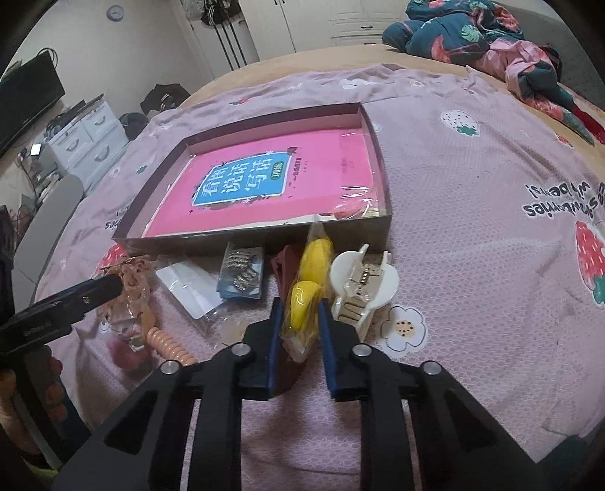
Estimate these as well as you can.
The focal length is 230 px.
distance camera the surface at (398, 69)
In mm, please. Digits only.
430
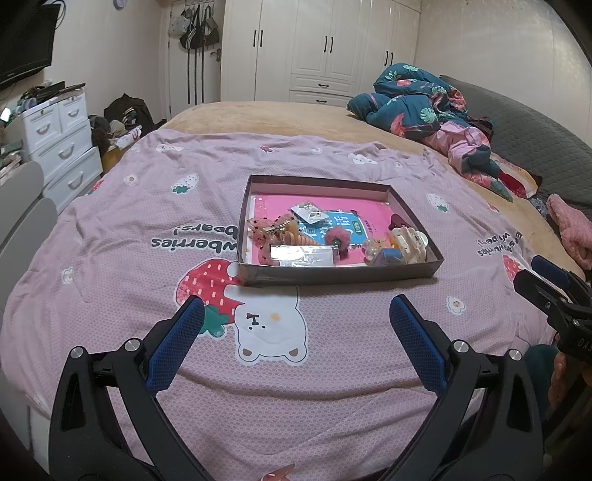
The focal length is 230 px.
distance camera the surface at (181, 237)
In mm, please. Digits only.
318
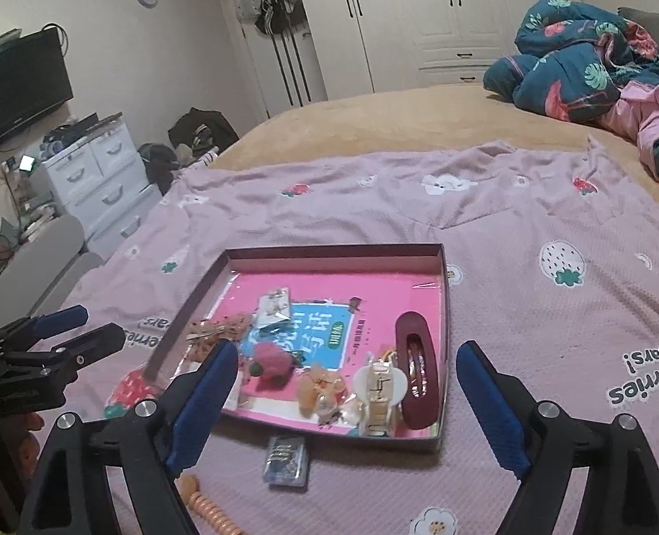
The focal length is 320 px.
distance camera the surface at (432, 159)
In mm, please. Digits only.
567
